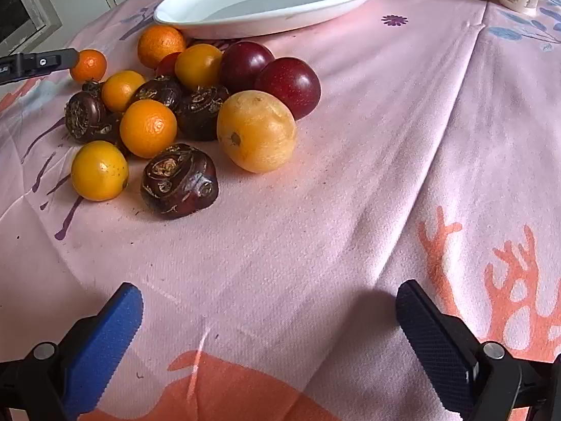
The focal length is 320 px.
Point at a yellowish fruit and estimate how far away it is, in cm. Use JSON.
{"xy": [255, 125], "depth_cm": 14.1}
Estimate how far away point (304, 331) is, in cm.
11.0
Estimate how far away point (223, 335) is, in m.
0.11
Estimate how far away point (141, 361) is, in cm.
11.0
